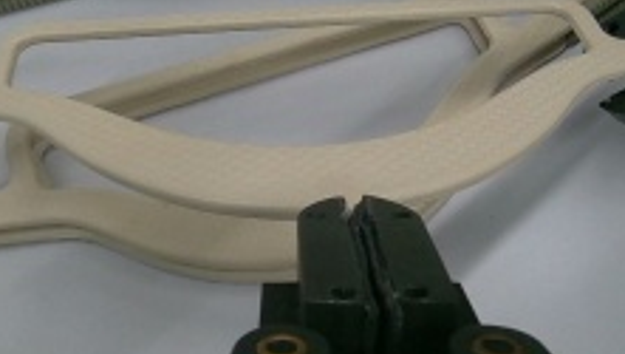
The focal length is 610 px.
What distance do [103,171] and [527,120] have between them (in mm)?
84

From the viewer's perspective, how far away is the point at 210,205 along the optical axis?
104mm

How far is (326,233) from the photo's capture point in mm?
90

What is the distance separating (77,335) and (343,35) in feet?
0.395

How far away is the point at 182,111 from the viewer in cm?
18.6

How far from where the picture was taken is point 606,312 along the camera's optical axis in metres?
0.172

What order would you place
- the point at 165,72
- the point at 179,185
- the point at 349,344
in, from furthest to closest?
the point at 165,72 → the point at 179,185 → the point at 349,344

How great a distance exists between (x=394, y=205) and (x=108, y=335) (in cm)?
9.5

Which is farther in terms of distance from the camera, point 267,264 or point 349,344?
point 267,264

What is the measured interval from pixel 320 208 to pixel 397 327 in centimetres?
3.0

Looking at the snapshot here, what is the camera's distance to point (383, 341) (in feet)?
0.247

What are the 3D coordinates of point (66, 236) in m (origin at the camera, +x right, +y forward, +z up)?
(-0.066, 0.162, -0.016)

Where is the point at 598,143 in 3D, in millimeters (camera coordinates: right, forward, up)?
(90, 196, 10)

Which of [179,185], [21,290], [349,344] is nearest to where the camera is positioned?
[349,344]

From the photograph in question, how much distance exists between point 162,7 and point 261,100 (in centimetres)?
4.7

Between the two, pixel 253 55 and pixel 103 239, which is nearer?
pixel 103 239

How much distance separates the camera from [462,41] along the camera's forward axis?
0.684 feet

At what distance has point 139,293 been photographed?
0.160 metres

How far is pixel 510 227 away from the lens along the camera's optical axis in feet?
0.591

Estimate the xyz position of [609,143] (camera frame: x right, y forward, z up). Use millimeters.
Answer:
(93, 197, 10)

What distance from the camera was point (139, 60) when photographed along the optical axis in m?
0.191

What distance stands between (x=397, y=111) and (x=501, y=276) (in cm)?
5.9

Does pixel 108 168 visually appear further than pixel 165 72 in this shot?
No
